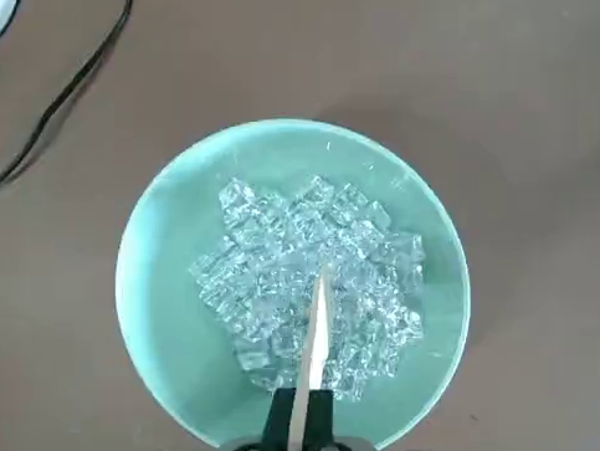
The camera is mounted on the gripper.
**Question:** how far between the spoon seen at [316, 338] and the surface at [589, 183]
**Answer:** 26 centimeters

**Question:** how far between the surface at [301, 47] and the surface at [421, 388]
**Answer:** 24 centimeters

**Question:** how far between the surface at [379, 158] and the surface at [362, 333]
**Answer:** 12 centimeters

